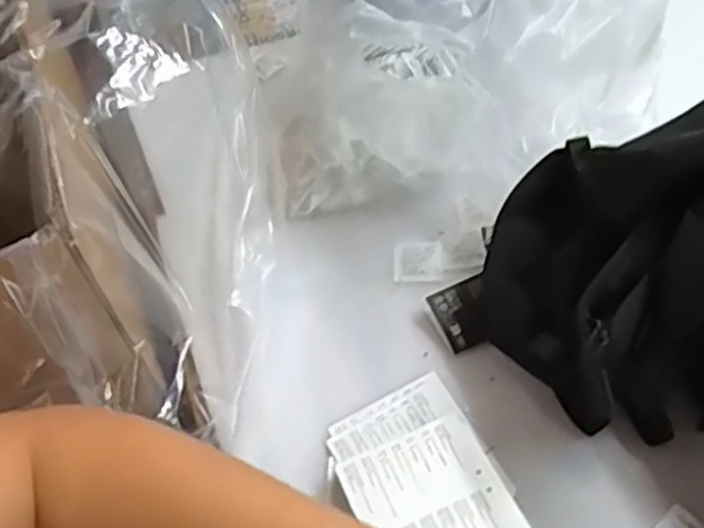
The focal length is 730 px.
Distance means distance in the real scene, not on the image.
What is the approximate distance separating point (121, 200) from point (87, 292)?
4.99 inches

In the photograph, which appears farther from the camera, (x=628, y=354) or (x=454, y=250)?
(x=454, y=250)

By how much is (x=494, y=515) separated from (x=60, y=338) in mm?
283

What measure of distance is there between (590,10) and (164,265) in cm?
41.4

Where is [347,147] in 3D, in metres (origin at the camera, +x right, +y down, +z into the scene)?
(-0.004, -0.107, 0.664)

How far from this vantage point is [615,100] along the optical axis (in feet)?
2.175

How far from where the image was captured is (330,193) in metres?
0.652

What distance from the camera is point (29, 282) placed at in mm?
418

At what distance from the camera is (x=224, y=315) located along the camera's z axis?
0.552 metres

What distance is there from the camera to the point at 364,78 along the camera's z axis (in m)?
0.619

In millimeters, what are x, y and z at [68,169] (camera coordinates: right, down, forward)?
(-202, -67, 517)

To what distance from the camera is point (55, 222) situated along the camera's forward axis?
41.9 centimetres

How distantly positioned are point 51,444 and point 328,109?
42.3 centimetres

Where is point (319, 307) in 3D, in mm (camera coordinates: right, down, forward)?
(-27, 36, 610)

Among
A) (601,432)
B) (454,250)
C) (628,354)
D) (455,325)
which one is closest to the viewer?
(628,354)

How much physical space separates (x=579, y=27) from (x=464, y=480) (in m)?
0.373

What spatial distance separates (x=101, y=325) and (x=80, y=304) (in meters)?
0.027

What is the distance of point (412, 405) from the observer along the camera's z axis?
20.78 inches

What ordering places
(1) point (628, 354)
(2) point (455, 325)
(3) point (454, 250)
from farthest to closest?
(3) point (454, 250)
(2) point (455, 325)
(1) point (628, 354)

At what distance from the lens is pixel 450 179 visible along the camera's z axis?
0.633 meters

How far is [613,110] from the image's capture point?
2.193 ft

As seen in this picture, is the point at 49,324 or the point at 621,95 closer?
the point at 49,324

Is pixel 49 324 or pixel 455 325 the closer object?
pixel 49 324
